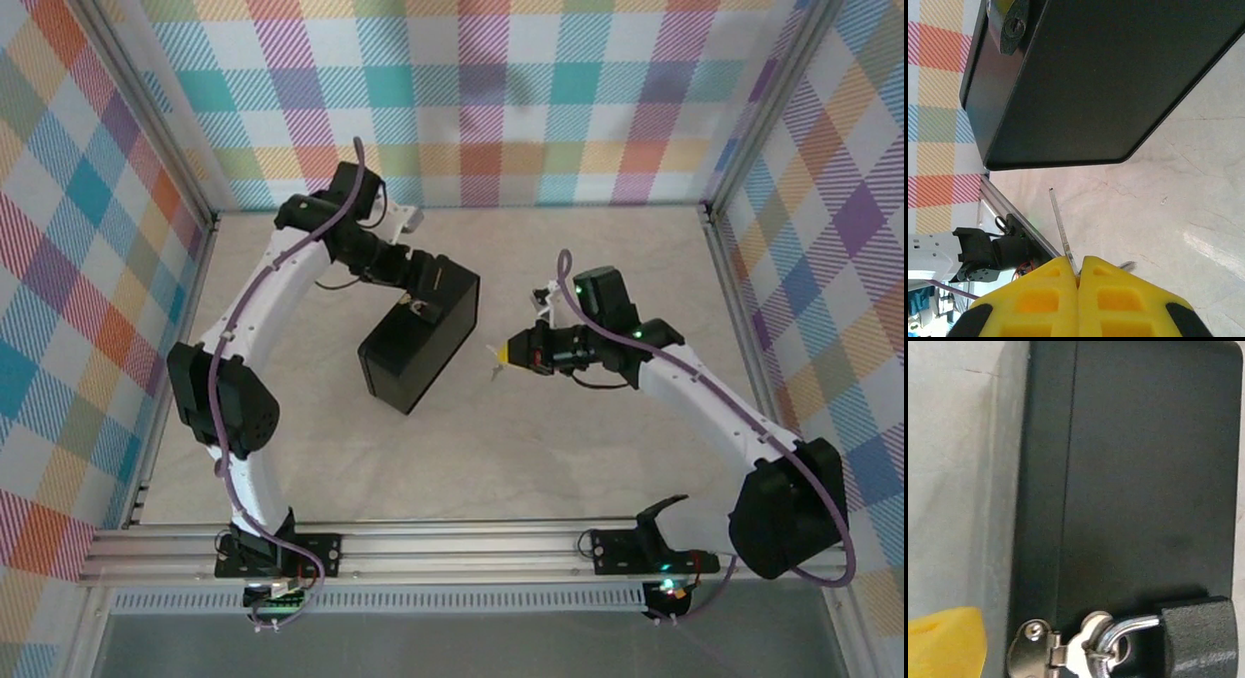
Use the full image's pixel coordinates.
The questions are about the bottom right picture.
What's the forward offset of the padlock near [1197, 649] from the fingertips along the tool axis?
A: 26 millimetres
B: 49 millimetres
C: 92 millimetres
A: 26 millimetres
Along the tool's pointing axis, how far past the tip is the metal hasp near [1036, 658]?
18 millimetres.
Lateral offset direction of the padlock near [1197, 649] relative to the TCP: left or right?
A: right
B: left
A: right
